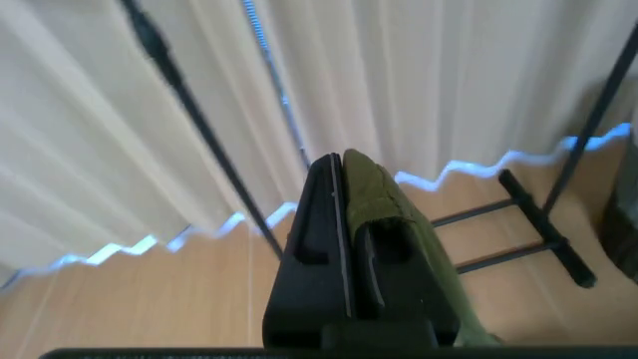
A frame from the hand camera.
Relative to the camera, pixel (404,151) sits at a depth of 1023 millimeters.
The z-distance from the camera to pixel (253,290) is 1036 millimeters.
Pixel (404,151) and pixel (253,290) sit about 650 millimeters from each other.
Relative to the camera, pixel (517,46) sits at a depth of 760 millimeters.
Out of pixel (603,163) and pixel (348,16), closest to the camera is pixel (348,16).
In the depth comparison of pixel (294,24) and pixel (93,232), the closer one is pixel (294,24).
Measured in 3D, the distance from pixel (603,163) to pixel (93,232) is 1722 millimeters.
